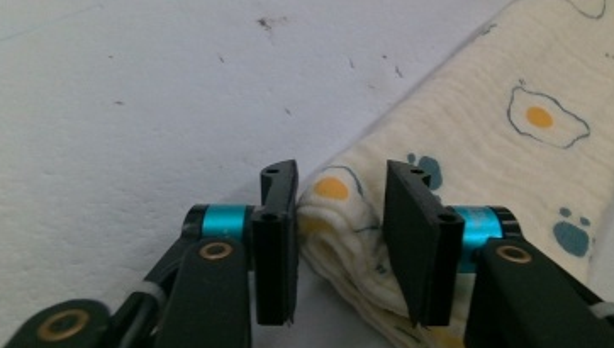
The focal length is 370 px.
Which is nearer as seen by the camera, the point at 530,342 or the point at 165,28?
the point at 530,342

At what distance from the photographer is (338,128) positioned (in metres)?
0.134

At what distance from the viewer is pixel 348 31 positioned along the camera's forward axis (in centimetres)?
16.0

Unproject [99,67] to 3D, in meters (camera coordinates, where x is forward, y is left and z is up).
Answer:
(0.122, 0.069, 0.036)

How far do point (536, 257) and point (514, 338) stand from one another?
0.060ft

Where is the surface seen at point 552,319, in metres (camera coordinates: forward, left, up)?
(0.052, -0.035, -0.021)

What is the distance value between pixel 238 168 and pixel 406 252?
60 mm

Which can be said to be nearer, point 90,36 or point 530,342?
point 530,342

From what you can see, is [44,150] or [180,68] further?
[180,68]

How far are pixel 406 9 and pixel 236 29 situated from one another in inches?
3.35

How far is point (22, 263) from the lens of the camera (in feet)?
0.297

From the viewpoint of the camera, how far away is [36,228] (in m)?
0.095

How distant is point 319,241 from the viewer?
0.299 feet

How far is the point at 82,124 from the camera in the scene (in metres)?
0.111

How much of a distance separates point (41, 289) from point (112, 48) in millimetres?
81

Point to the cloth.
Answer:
(489, 141)

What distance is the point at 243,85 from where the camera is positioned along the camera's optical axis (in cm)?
13.3

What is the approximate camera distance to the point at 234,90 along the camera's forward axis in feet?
0.429
